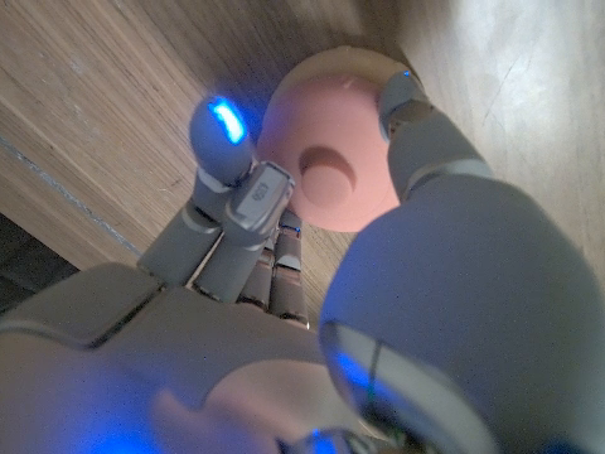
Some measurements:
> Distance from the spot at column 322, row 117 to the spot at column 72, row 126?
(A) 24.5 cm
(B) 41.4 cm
(A) 24.5 cm
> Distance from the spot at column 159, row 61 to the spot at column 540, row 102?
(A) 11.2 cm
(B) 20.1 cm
(B) 20.1 cm
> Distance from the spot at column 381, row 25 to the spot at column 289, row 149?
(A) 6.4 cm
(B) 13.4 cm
(A) 6.4 cm
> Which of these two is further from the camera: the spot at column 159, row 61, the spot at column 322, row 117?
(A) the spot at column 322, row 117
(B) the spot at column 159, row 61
(B) the spot at column 159, row 61
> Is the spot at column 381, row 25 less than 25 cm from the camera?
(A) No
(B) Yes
(B) Yes
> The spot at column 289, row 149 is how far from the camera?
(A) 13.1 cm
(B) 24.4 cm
(A) 13.1 cm
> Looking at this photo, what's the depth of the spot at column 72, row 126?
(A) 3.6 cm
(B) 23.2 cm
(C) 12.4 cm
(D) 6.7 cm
(B) 23.2 cm
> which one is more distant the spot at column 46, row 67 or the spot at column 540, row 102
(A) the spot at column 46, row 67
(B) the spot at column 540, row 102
(A) the spot at column 46, row 67
